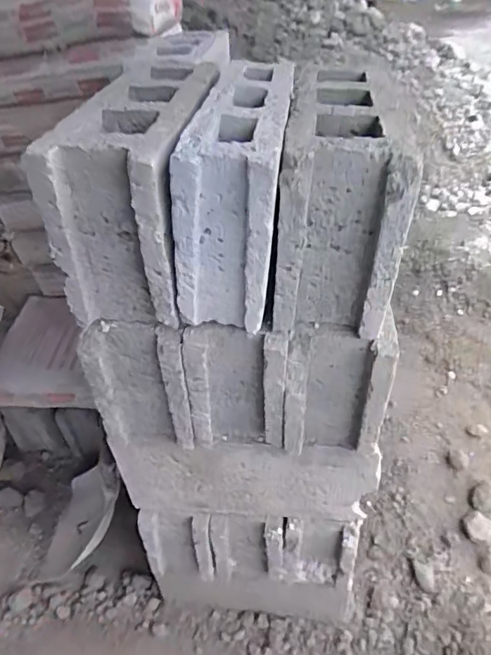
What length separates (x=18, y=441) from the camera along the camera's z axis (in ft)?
4.695

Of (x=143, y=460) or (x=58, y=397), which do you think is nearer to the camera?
(x=143, y=460)

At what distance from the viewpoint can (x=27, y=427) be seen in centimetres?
138.7

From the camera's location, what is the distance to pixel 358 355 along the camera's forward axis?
57.0 cm

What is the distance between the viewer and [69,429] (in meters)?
1.360

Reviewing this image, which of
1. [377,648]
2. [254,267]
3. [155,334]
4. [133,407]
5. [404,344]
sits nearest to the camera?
[254,267]

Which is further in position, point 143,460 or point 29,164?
point 143,460

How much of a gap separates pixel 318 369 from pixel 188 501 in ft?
1.211

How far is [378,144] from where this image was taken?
0.448 meters

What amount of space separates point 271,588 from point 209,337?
25.87 inches

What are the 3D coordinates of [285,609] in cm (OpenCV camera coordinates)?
(8.3, 59.0, 103.0)

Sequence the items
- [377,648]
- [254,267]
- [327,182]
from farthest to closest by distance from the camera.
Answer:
[377,648] > [254,267] > [327,182]

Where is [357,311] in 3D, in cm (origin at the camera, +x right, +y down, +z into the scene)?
(12.6, -1.8, 55.2)

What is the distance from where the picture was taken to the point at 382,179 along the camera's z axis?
18.05 inches

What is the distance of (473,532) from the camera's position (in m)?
1.193

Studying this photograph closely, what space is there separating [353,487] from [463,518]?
0.667m

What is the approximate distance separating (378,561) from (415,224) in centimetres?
158.3

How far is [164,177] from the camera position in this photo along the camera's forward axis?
445 mm

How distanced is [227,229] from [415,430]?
1.195 m

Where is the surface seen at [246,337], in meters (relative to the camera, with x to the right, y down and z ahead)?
(0.001, 0.012, 0.568)

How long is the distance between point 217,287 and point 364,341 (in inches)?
6.98

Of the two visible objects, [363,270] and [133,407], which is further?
[133,407]

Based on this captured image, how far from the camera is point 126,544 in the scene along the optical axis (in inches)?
45.55
